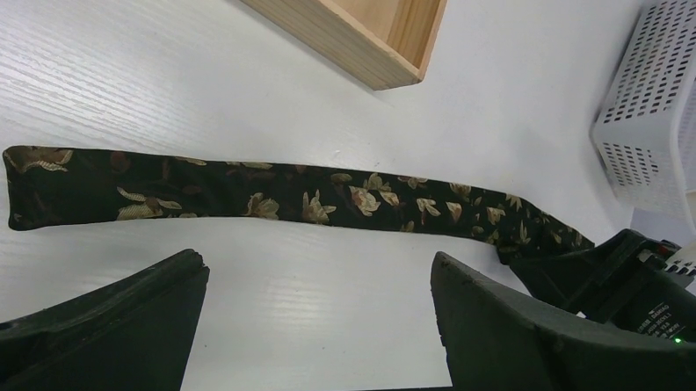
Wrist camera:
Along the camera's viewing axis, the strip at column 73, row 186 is 18.7 centimetres out.
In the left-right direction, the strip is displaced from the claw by 12.2 centimetres to the left.
